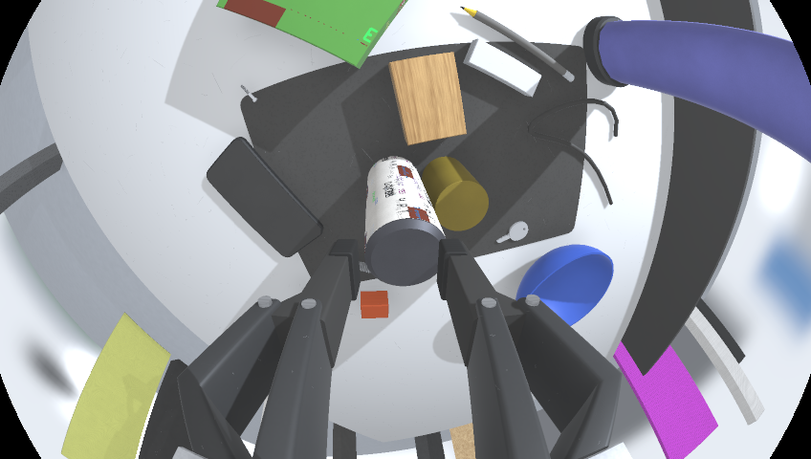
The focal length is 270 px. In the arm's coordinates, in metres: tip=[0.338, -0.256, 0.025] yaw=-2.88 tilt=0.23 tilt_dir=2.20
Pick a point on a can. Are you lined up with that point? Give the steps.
Can: pixel (400, 225)
Going straight down, the gripper lands at: (394, 233)
Offset right in the picture ≈ 0.003 m
Offset up in the picture ≈ 0.004 m
Picture right, in the arm's axes = (cos(yaw), sin(yaw)) = (cos(-2.88), sin(-2.88)) = (-0.966, -0.259)
Picture up, in the arm's axes = (-sin(yaw), cos(yaw)) = (0.259, -0.966)
Move = offset right * picture right + offset up * picture up = 0.003 * (-0.966, -0.259) + 0.004 * (0.259, -0.966) = (-0.002, -0.005) m
Goal = tip + move = (0.338, -0.256) + (-0.002, -0.005) = (0.336, -0.261) m
Length of the move = sqrt((-0.002)^2 + (-0.005)^2) = 0.005 m
Lined up (within 0.02 m)? 0.005 < 0.02, so yes
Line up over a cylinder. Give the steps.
Cylinder: pixel (454, 194)
Going straight down, the gripper lands at: (394, 233)
Offset right in the picture ≈ 0.054 m
Offset up in the picture ≈ -0.007 m (as if seen from straight overhead; perspective puts the point's pixel above the landing spot)
Picture right, in the arm's axes = (cos(yaw), sin(yaw)) = (cos(-2.88), sin(-2.88)) = (-0.966, -0.259)
Picture up, in the arm's axes = (-sin(yaw), cos(yaw)) = (0.259, -0.966)
Move = offset right * picture right + offset up * picture up = 0.054 * (-0.966, -0.259) + (-0.007) * (0.259, -0.966) = (-0.054, -0.007) m
Goal = tip + move = (0.338, -0.256) + (-0.054, -0.007) = (0.284, -0.263) m
Length of the move = sqrt((-0.054)^2 + (-0.007)^2) = 0.054 m
Already lined up (within 0.02 m)? 0.054 >= 0.02, so no
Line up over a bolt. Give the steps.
Bolt: pixel (244, 88)
Going straight down, the gripper lands at: (394, 233)
Offset right in the picture ≈ -0.138 m
Offset up in the picture ≈ 0.090 m
Picture right, in the arm's axes = (cos(yaw), sin(yaw)) = (cos(-2.88), sin(-2.88)) = (-0.966, -0.259)
Picture up, in the arm's axes = (-sin(yaw), cos(yaw)) = (0.259, -0.966)
Move = offset right * picture right + offset up * picture up = -0.138 * (-0.966, -0.259) + 0.090 * (0.259, -0.966) = (0.157, -0.051) m
Goal = tip + move = (0.338, -0.256) + (0.157, -0.051) = (0.495, -0.307) m
Length of the move = sqrt(0.157^2 + (-0.051)^2) = 0.165 m
Already lined up (within 0.02 m)? 0.165 >= 0.02, so no
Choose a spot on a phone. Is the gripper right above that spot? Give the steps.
Phone: pixel (263, 198)
Going straight down, the gripper lands at: (394, 233)
Offset right in the picture ≈ -0.134 m
Offset up in the picture ≈ -0.029 m (as if seen from straight overhead; perspective puts the point's pixel above the landing spot)
Picture right, in the arm's axes = (cos(yaw), sin(yaw)) = (cos(-2.88), sin(-2.88)) = (-0.966, -0.259)
Picture up, in the arm's axes = (-sin(yaw), cos(yaw)) = (0.259, -0.966)
Move = offset right * picture right + offset up * picture up = -0.134 * (-0.966, -0.259) + (-0.029) * (0.259, -0.966) = (0.122, 0.063) m
Goal = tip + move = (0.338, -0.256) + (0.122, 0.063) = (0.460, -0.193) m
Length of the move = sqrt(0.122^2 + 0.063^2) = 0.137 m
Lined up (within 0.02 m)? 0.137 >= 0.02, so no
